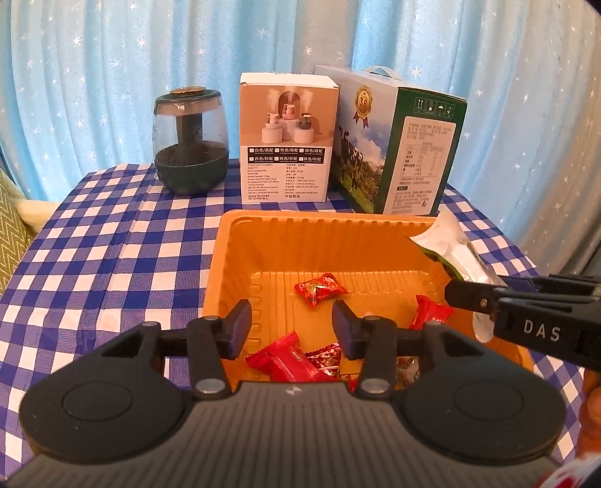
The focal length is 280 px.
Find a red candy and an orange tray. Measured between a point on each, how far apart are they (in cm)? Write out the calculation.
Red candy: pixel (324, 287), depth ≈ 27.7 cm
Orange tray: pixel (263, 251), depth ≈ 29.5 cm
Offset in the image plane ≈ 7.1 cm
Depth offset = 29.5 − 27.7 = 1.8 cm
Distance = √(offset in the image plane² + depth offset²) = √(7.1² + 1.8²) = 7.3 cm
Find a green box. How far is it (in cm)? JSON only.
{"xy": [397, 134], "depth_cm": 30.4}
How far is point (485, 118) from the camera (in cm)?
56.8
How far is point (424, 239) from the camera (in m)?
0.199
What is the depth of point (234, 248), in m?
0.261
